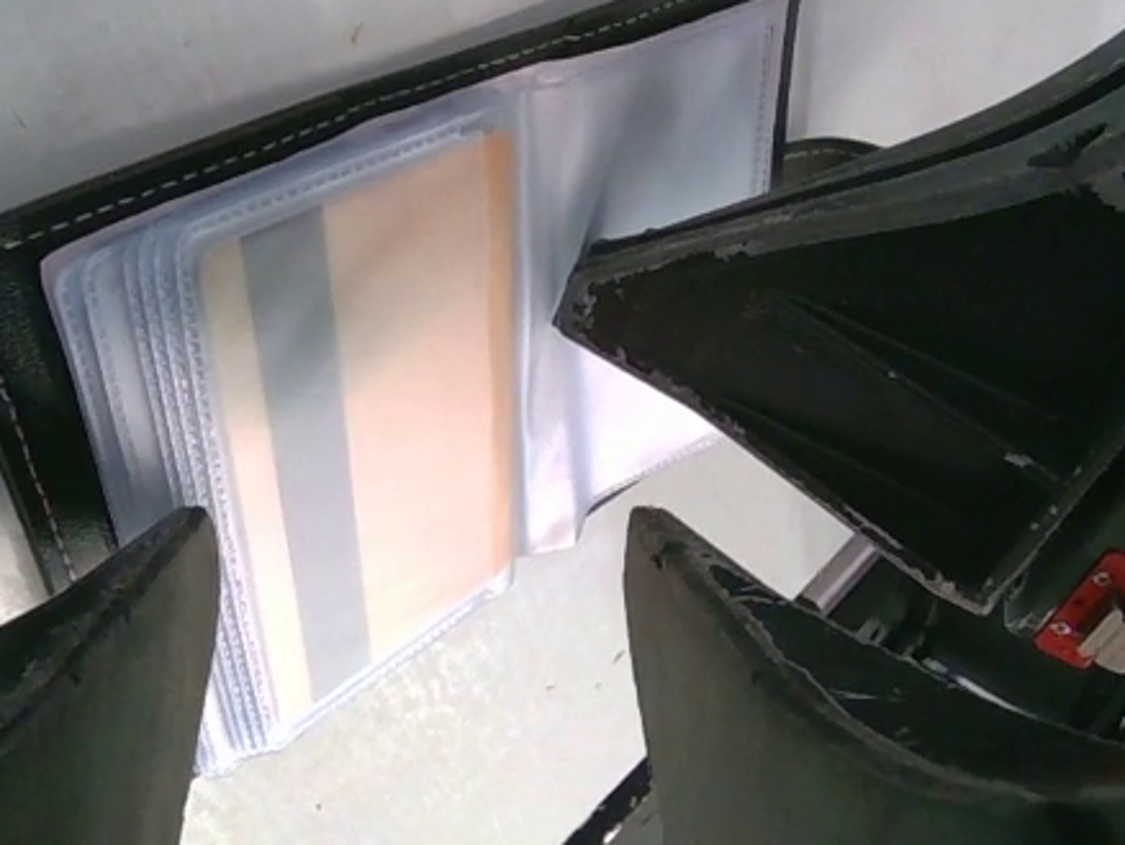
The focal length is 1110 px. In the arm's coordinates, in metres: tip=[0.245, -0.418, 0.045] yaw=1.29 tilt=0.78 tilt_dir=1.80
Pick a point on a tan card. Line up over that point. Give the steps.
Tan card: at (414, 345)
Going straight down, the gripper lands at: (311, 455)
Offset right in the picture: about 0.022 m
Offset up in the picture: about 0.011 m
Picture right, in the arm's axes = (cos(yaw), sin(yaw)) = (cos(1.29), sin(1.29)) = (0.277, 0.961)
Picture up, in the arm's axes = (-sin(yaw), cos(yaw)) = (-0.961, 0.277)
Move = offset right * picture right + offset up * picture up = 0.022 * (0.277, 0.961) + 0.011 * (-0.961, 0.277) = (-0.004, 0.024) m
Target = tip + move = (0.245, -0.418) + (-0.004, 0.024) = (0.241, -0.394) m
Distance to move = sqrt((-0.004)^2 + 0.024^2) = 0.024 m
Lined up to begin with (within 0.02 m)? 0.024 >= 0.02, so no
